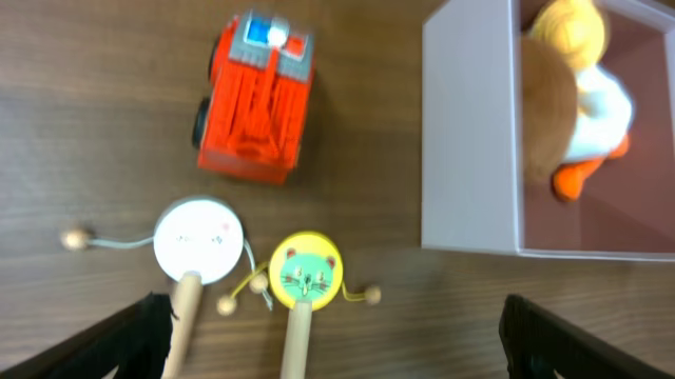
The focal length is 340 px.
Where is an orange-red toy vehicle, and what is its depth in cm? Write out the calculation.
Location: (249, 124)
Edge pixels: (214, 88), (306, 107)
Size in pixels = √((306 - 214)² + (107 - 88)²) = 94 px
Actual size ≈ 4.5 cm
Distance = focal length × actual size / size in pixels = 340 × 4.5 / 94 = 16.3 cm
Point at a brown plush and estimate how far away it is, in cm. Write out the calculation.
Location: (546, 77)
Edge pixels: (548, 46), (550, 174)
Size in pixels = √((550 - 548)² + (174 - 46)²) = 128 px
Actual size ≈ 8.5 cm
Distance = focal length × actual size / size in pixels = 340 × 8.5 / 128 = 22.6 cm
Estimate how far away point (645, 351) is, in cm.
34.9
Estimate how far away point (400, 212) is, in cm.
26.4
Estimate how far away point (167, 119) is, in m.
0.21
